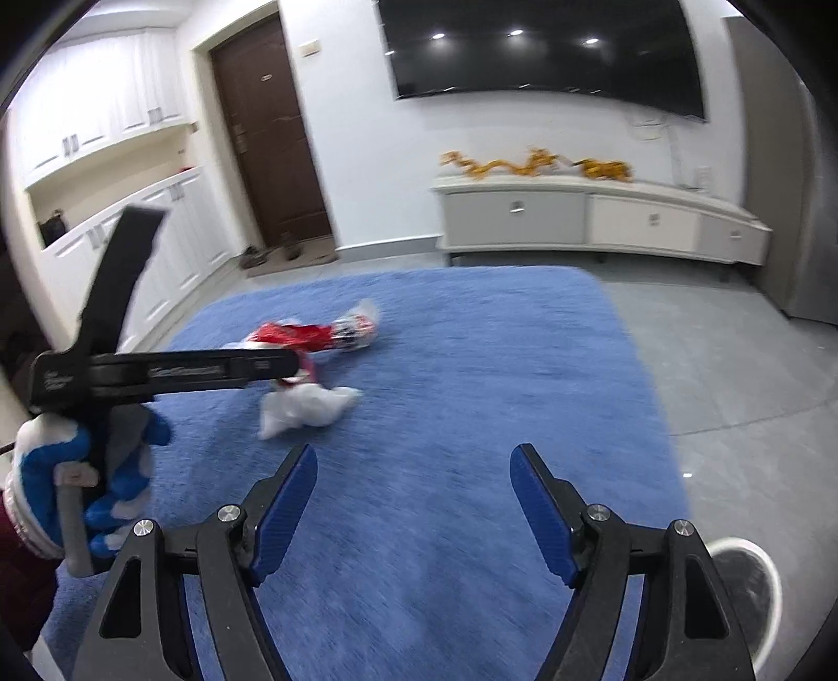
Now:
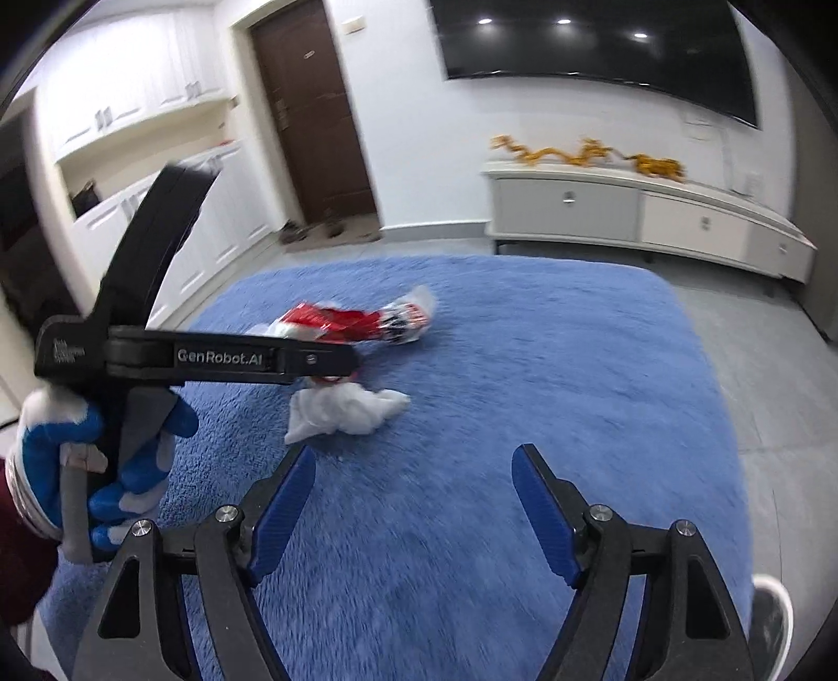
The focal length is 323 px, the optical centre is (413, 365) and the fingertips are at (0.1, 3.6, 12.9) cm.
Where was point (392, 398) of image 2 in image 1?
[346, 393]
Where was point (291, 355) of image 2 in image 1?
[245, 362]
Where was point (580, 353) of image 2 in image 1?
[510, 346]
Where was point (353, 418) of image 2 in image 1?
[315, 413]
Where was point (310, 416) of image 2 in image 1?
[277, 414]
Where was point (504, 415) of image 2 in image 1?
[439, 399]
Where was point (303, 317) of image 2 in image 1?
[268, 335]
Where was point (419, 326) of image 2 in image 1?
[368, 334]
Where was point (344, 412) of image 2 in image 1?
[306, 408]
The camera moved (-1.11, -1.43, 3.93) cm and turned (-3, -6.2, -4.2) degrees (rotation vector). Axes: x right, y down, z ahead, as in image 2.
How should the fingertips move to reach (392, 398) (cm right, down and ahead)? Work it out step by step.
Same point in image 1: (346, 393)
Lens distortion: small
Corrected for the turn = (346, 393) rotated by (3, 6.2, 4.2) degrees = (381, 372)
Shift in y = 372 - 398 = -26 px
Pixels from centre = 372 - 365 = 7 px
Depth = (focal length * move down - pixels from centre * move ahead) / shift = (323 * (-1.43) - 7 * 3.93) / (-26) = (-461.89 - 27.51) / (-26) = -489.4 / (-26) = 18.8 cm
Right of the camera = (x - centre x) * depth / focal length = (392 - 413) * 18.8 / 323 = -1.2 cm
Down from the camera = (y - centre y) * depth / focal length = (398 - 365) * 18.8 / 323 = 1.9 cm
Offset = (right, down, depth) - fingertips = (-1.2, 1.9, 18.8) - (0.1, 3.6, 12.9) = (-1.3, -1.7, 5.9) cm
Would the fingertips close on that exact spot? no
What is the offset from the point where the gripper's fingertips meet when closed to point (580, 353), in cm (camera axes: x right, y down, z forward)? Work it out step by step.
Same point in image 1: (510, 346)
Lens distortion: too large to triangulate
Estimated depth: about 19.8 cm
Right of the camera: about 11.3 cm
Down from the camera: about -0.8 cm
Offset = (right, down, depth) - fingertips = (11.3, -0.8, 19.8) - (0.1, 3.6, 12.9) = (11.2, -4.4, 6.9) cm
Would the fingertips close on that exact spot? no
